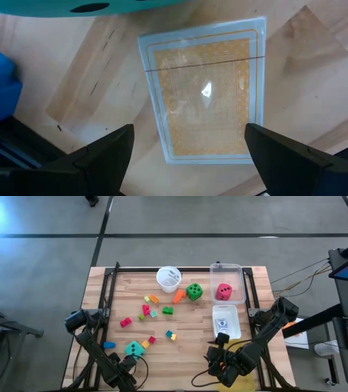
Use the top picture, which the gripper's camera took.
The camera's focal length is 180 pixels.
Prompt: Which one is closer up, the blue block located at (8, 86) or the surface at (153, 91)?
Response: The surface at (153, 91).

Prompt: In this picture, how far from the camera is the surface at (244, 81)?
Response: Roughly 0.098 m.

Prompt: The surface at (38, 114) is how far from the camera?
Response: Roughly 0.157 m.

